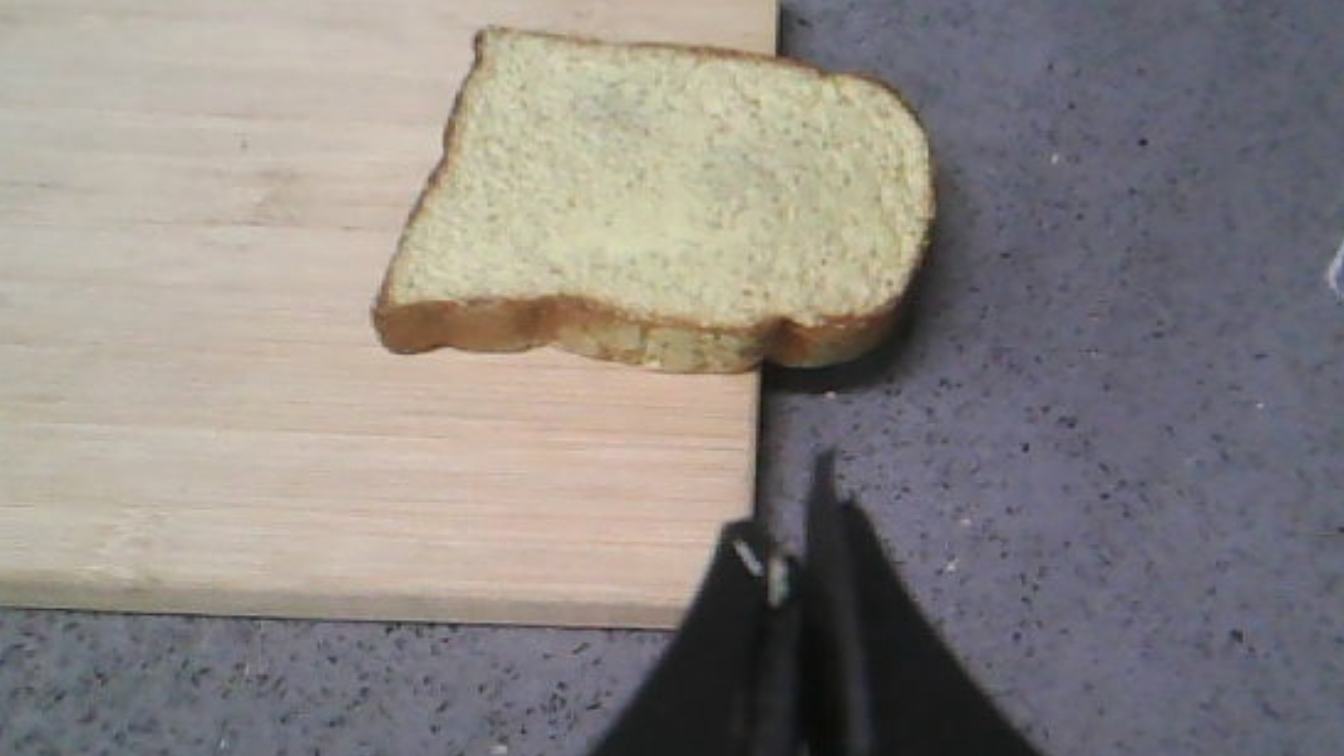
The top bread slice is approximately 139 mm in width.
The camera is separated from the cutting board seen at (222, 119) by 375 mm.
